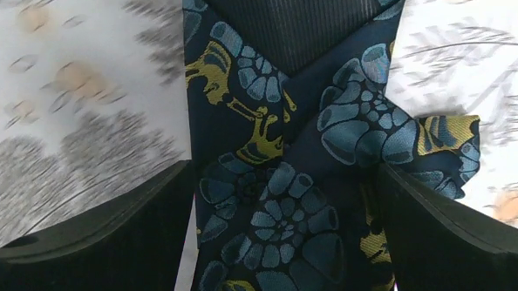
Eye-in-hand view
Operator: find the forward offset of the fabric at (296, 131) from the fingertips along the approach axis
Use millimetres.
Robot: 9 millimetres
